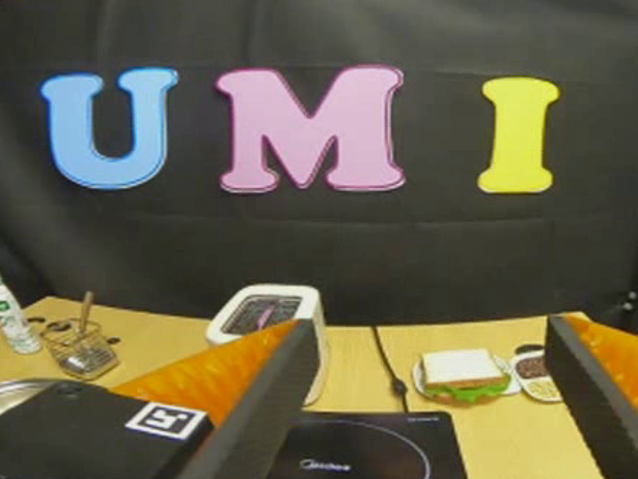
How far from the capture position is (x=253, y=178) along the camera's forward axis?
92.4cm

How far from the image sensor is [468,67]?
79.9cm

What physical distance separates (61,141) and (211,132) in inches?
15.85

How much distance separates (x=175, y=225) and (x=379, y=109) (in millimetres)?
548

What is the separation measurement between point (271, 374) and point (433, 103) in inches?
32.71

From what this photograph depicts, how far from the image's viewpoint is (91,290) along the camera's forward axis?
102.8 cm

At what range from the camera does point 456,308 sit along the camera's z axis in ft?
3.115

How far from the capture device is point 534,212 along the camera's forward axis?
0.872 m

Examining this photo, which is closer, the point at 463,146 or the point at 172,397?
the point at 172,397

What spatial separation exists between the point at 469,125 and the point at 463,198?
0.176m

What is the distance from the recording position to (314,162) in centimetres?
89.8

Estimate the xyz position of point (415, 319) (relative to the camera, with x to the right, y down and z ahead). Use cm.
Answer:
(20.8, 20.6, 95.8)

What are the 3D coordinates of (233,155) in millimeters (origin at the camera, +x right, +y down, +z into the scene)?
(-189, -195, 917)

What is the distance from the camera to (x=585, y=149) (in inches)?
32.27

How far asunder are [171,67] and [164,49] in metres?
0.051

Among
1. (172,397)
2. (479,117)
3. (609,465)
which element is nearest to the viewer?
(609,465)

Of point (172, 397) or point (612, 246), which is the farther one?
point (612, 246)

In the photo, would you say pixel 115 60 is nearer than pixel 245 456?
No

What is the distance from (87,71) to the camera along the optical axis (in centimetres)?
83.0

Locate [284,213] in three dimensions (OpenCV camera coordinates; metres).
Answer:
(-0.075, -0.061, 0.937)

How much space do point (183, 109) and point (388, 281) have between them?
2.052 feet

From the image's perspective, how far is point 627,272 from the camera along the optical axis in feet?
2.946

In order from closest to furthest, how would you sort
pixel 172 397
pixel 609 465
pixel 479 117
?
pixel 609 465
pixel 172 397
pixel 479 117
